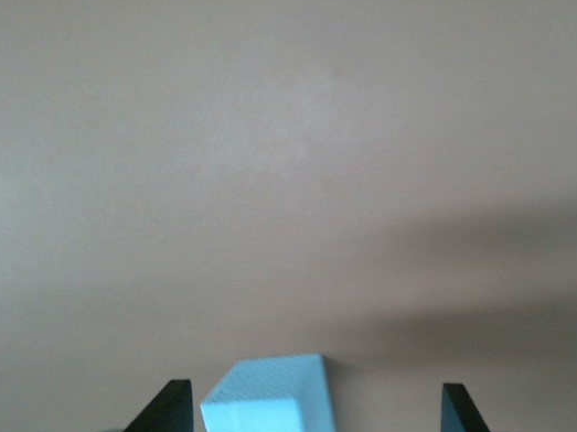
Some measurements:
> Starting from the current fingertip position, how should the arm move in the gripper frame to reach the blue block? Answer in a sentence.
Expressed in the hand's own frame, the displacement to the blue block is 30 millimetres to the left, 42 millimetres down and 53 millimetres forward.
